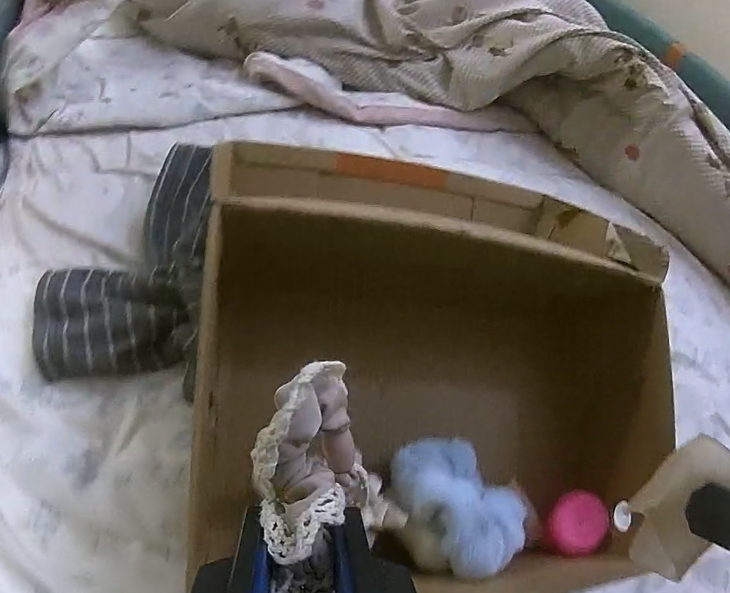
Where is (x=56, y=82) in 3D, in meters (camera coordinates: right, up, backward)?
(-0.406, 0.323, -0.548)

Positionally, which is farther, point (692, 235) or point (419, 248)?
point (692, 235)

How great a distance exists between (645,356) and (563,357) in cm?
8.2

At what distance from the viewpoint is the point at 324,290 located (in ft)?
1.071

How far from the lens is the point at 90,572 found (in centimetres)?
22.2

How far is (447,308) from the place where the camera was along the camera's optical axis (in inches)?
13.95

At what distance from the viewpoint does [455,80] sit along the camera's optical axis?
67.5 cm

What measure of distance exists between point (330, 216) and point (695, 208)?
62.4 centimetres

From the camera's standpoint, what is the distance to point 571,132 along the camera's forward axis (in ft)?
2.314

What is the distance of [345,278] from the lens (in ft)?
1.011

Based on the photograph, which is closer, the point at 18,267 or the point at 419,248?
the point at 419,248

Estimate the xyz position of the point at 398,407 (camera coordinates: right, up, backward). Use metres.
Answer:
(0.022, -0.072, -0.319)

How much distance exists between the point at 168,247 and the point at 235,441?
178 mm

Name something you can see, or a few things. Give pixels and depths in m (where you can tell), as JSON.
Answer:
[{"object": "open cardboard box", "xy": [436, 319], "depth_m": 0.350}, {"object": "grey lace-trimmed doll garment", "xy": [307, 455]}, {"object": "rumpled floral blanket", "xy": [468, 38], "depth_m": 0.672}, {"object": "fluffy blue scrunchie", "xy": [460, 504], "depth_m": 0.231}, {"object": "striped grey cloth", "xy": [122, 319], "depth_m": 0.316}]

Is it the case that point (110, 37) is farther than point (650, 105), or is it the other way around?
point (110, 37)

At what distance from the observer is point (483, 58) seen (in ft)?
2.135

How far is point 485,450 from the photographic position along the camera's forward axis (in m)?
0.324

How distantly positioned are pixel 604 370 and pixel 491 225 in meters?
0.173
